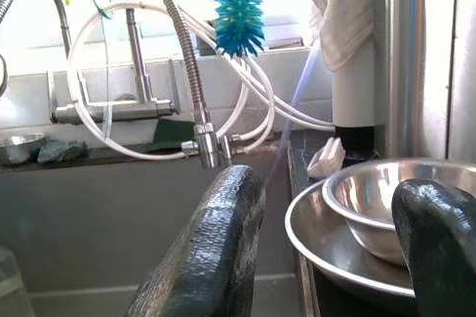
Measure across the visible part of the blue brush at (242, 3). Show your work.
Physical size ≈ 4.6 cm
Edge pixels: (219, 5), (259, 3)
Size in pixels = √((259 − 219)² + (5 − 3)²) = 40 px
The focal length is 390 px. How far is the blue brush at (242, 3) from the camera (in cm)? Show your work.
Depth = focal length × physical size ÷ size in pixels = 390 × 4.6 ÷ 40 = 44.8 cm
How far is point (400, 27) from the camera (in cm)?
35.1
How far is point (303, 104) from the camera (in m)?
0.591
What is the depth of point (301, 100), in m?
0.588
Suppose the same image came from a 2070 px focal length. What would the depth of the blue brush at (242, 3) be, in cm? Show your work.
Depth = focal length × physical size ÷ size in pixels = 2070 × 4.6 ÷ 40 = 238.1 cm
